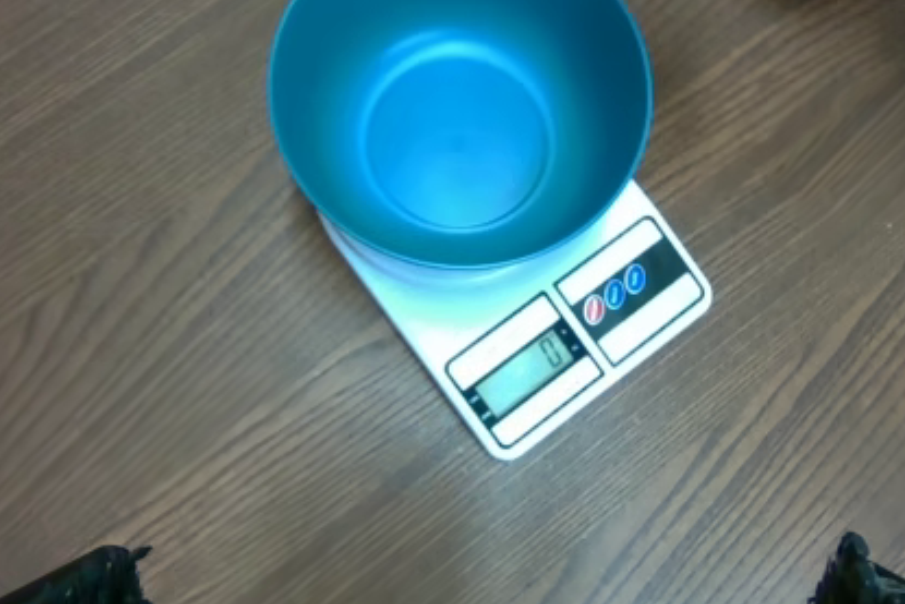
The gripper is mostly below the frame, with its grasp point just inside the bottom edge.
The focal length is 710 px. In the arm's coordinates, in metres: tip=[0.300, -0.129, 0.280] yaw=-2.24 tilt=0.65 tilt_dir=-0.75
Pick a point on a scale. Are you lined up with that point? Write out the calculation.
Scale: at (528, 332)
Where the gripper would land if it went straight down: (453, 501)
Offset right in the image ≈ 0.038 m
Offset up in the image ≈ 0.087 m
Image right, in the arm's axes = (cos(yaw), sin(yaw)) = (cos(-2.24), sin(-2.24)) = (-0.620, -0.784)
Image up, in the arm's axes = (-sin(yaw), cos(yaw)) = (0.784, -0.620)
Move = offset right × image right + offset up × image up = 0.038 × (-0.620, -0.784) + 0.087 × (0.784, -0.620) = (0.045, -0.084) m
Goal = tip + move = (0.300, -0.129) + (0.045, -0.084) = (0.345, -0.213) m
Distance to move = √(0.045² + (-0.084)²) = 0.095 m
Lined up (within 0.02 m)? 0.095 ≥ 0.02, so no
